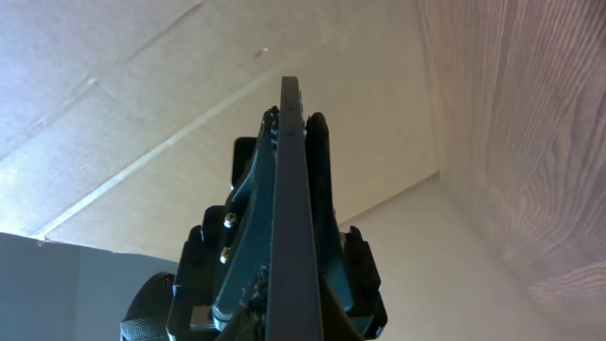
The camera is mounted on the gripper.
distance camera pixel (406, 279) Answer: 0.942 m.
Which is farther from the spot the photo was taken from, pixel (481, 70) or pixel (559, 311)? Answer: Pixel (559, 311).
Distance from camera to pixel (126, 131) minus distance to pixel (29, 58): what is it? Answer: 0.116 m.
Checking: how far is pixel (96, 58) from my camera right now? Answer: 0.353 m.
Estimate, in the real 3D scene, the distance from pixel (442, 242) to pixel (406, 279). Answer: 0.161 m.
